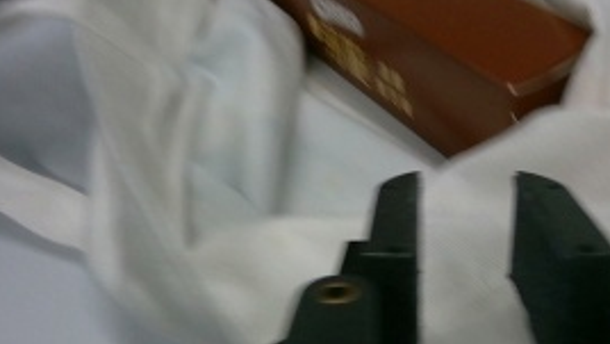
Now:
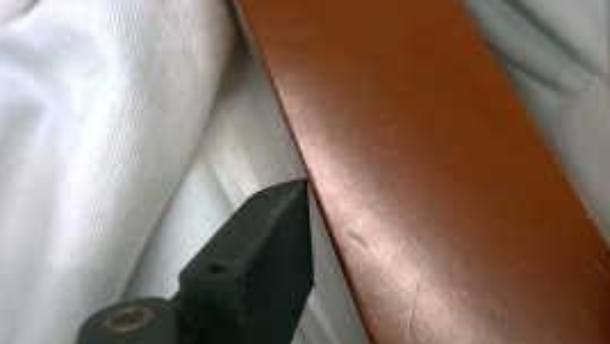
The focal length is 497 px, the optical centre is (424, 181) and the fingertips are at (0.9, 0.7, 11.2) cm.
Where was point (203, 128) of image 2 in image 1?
[303, 76]
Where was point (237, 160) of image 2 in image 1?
[326, 93]
